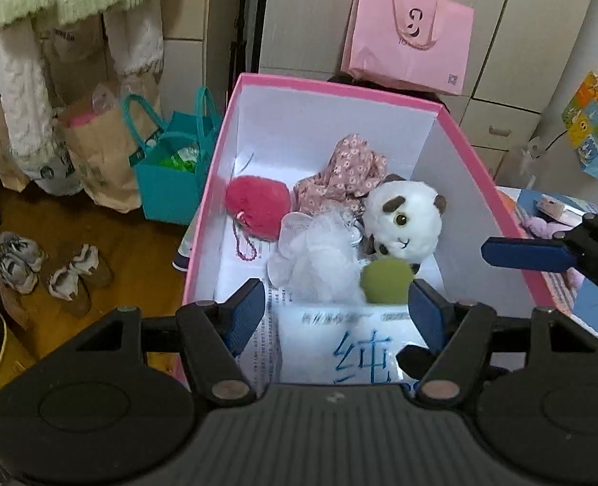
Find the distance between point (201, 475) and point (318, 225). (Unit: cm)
Just about 23 cm.
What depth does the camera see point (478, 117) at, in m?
Looks like 1.07 m.
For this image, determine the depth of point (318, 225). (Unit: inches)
The depth is 10 in.
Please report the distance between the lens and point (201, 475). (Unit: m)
Looks like 0.04 m.
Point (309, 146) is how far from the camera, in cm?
The depth is 36 cm.
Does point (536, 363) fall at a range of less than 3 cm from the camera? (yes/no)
No.
